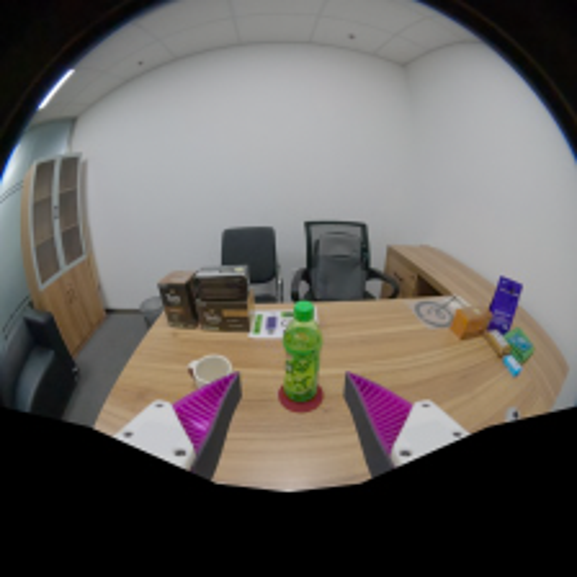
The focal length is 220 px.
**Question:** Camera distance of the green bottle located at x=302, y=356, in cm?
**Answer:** About 34 centimetres from the camera.

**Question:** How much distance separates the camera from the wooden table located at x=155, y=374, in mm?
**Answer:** The depth is 433 millimetres.

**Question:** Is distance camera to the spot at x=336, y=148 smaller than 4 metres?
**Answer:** yes

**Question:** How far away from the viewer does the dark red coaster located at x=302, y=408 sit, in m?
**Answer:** 0.38 metres from the camera.

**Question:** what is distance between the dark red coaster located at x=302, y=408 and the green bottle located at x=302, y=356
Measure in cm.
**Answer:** Looks like 13 centimetres.

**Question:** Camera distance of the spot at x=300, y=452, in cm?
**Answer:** The depth is 29 centimetres.

